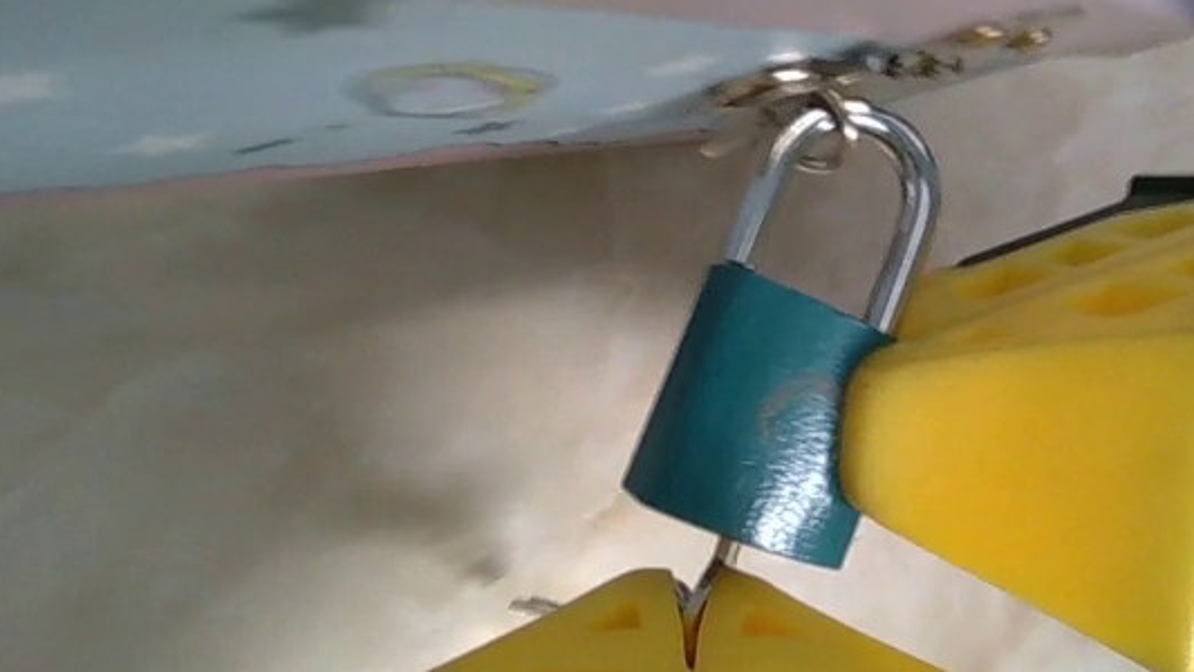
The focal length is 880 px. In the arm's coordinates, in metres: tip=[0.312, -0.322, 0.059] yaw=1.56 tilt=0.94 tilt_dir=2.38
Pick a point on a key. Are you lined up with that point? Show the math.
Key: at (709, 583)
Spot straight below the gripper: (484, 581)
Offset right in the picture ≈ -0.004 m
Offset up in the picture ≈ 0.006 m
Picture right, in the arm's axes = (cos(yaw), sin(yaw)) = (cos(1.56), sin(1.56)) = (0.011, 1.000)
Picture up, in the arm's axes = (-sin(yaw), cos(yaw)) = (-1.000, 0.011)
Move = offset right × picture right + offset up × picture up = -0.004 × (0.011, 1.000) + 0.006 × (-1.000, 0.011) = (-0.006, -0.004) m
New position = tip + move = (0.312, -0.322) + (-0.006, -0.004) = (0.306, -0.326) m
Distance to move = √((-0.006)² + (-0.004)²) = 0.007 m
Lined up (within 0.02 m)? 0.007 < 0.02, so yes
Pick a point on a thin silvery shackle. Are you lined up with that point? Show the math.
Thin silvery shackle: at (753, 220)
Spot straight below the gripper: (484, 581)
Offset right in the picture ≈ -0.004 m
Offset up in the picture ≈ 0.041 m
Picture right, in the arm's axes = (cos(yaw), sin(yaw)) = (cos(1.56), sin(1.56)) = (0.011, 1.000)
Picture up, in the arm's axes = (-sin(yaw), cos(yaw)) = (-1.000, 0.011)
Move = offset right × picture right + offset up × picture up = -0.004 × (0.011, 1.000) + 0.041 × (-1.000, 0.011) = (-0.041, -0.004) m
New position = tip + move = (0.312, -0.322) + (-0.041, -0.004) = (0.271, -0.326) m
Distance to move = √((-0.041)² + (-0.004)²) = 0.041 m
Lined up (within 0.02 m)? 0.041 ≥ 0.02, so no
